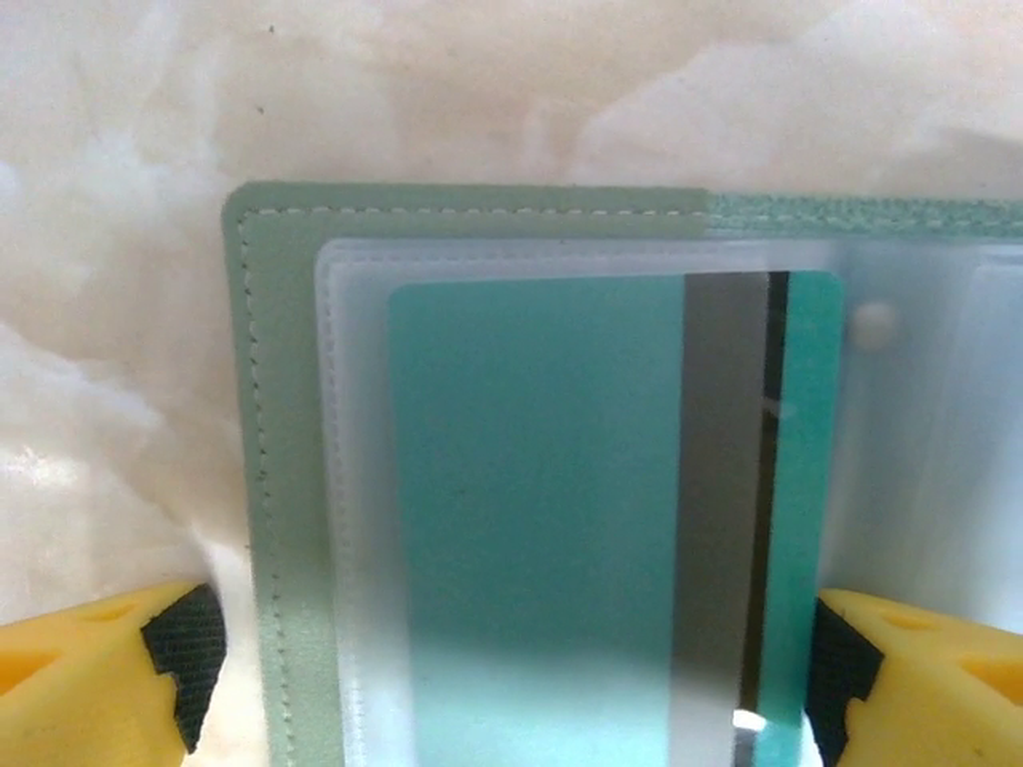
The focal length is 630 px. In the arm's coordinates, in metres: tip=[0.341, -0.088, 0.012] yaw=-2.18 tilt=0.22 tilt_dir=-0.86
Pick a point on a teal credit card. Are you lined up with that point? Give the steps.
Teal credit card: pixel (544, 512)
Spot straight below the gripper: (506, 618)
Error right in the picture ≈ 0.004 m
Error up in the picture ≈ 0.022 m
Picture right, in the arm's axes = (cos(yaw), sin(yaw)) = (cos(-2.18), sin(-2.18)) = (-0.572, -0.820)
Picture up, in the arm's axes = (-sin(yaw), cos(yaw)) = (0.820, -0.572)
Move = error right × picture right + error up × picture up = 0.004 × (-0.572, -0.820) + 0.022 × (0.820, -0.572) = (0.016, -0.016) m
New position = tip + move = (0.341, -0.088) + (0.016, -0.016) = (0.357, -0.104) m
Distance to move = √(0.016² + (-0.016)²) = 0.023 m
Lined up (within 0.02 m)? 0.023 ≥ 0.02, so no
